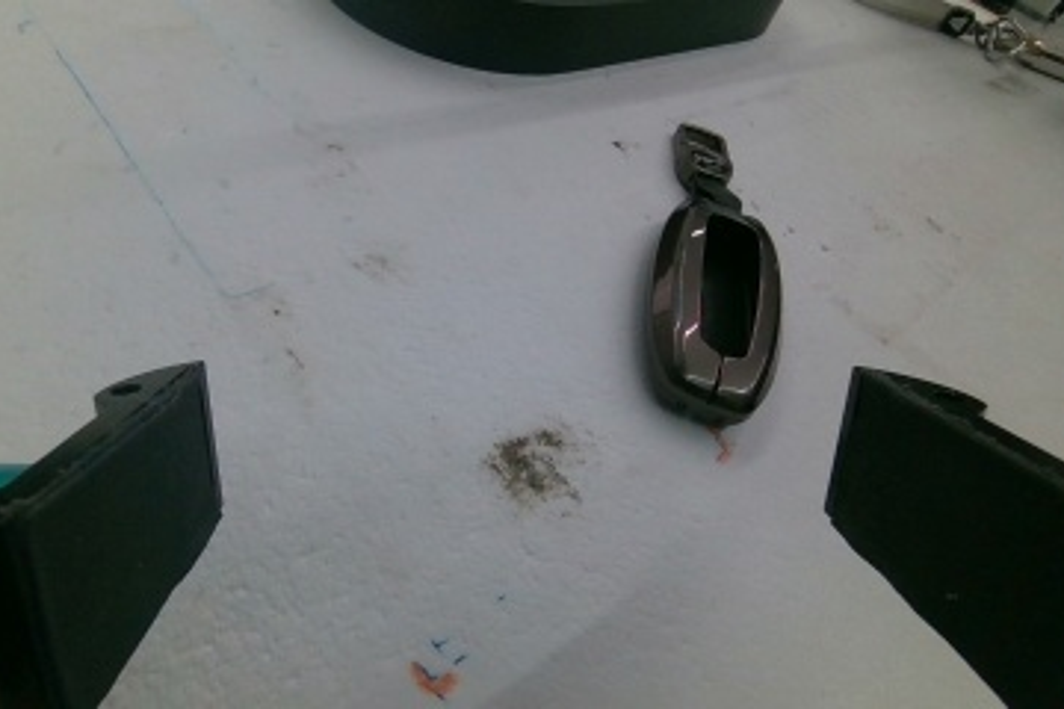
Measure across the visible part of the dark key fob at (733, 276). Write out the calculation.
Actual span ≈ 4.0 cm
Endpoints: (653, 271), (780, 280)
Span in the image = √((780 − 653)² + (280 − 271)²) = 127 px
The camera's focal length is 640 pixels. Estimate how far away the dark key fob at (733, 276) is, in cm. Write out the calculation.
Distance = focal length × actual span / span in the image = 640 × 4.0 / 127 = 20.2 cm
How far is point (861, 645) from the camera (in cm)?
14.7
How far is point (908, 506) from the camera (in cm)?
8.2
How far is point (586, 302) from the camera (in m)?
0.198
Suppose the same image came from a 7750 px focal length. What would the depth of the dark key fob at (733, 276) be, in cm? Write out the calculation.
Distance = focal length × actual span / span in the image = 7750 × 4.0 / 127 = 244.1 cm
